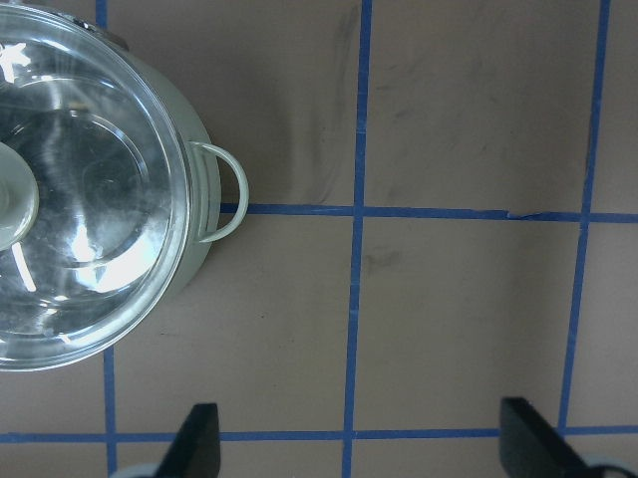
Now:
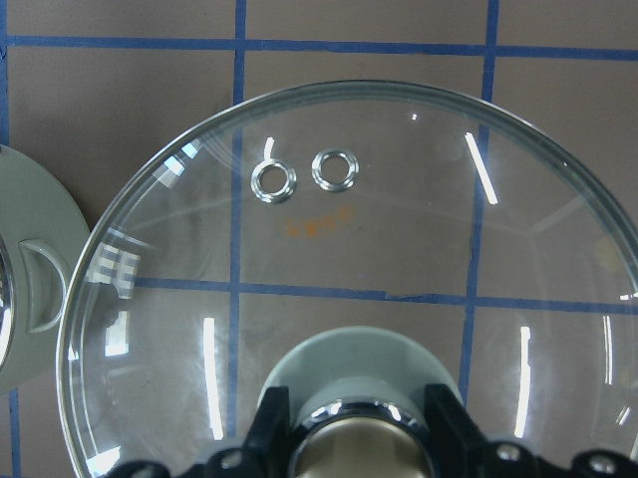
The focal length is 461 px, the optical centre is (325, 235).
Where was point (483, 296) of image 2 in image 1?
[597, 212]
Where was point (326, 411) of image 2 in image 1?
out of view
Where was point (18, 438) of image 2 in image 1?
[108, 388]
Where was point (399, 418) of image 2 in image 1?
out of view
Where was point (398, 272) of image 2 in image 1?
[521, 190]
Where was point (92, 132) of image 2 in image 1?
[206, 41]
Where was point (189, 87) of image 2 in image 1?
out of view
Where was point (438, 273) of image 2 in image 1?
[555, 191]
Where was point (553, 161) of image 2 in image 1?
out of view
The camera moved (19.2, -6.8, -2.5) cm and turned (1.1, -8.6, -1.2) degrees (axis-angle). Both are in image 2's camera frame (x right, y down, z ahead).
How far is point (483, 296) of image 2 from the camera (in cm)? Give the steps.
In image 1: (597, 212)
Lens distortion: small
Corrected for the turn = (597, 212) rotated by (-1.1, 8.6, 1.2) degrees = (700, 226)
Disparity in x = 700 − 483 = 217 px
Pixels from centre = 700 − 325 = 375 px
Depth = (focal length × move right − pixels from centre × move ahead) ÷ disparity = (461 × 19.2 − 375 × (-2.5)) ÷ 217 = (8851.2 − (-937.5)) ÷ 217 = 9788.7 ÷ 217 = 45.1 cm
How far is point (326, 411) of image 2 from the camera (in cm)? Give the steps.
In image 1: out of view, so can't triangulate
Estimated depth ≈ 12.6 cm
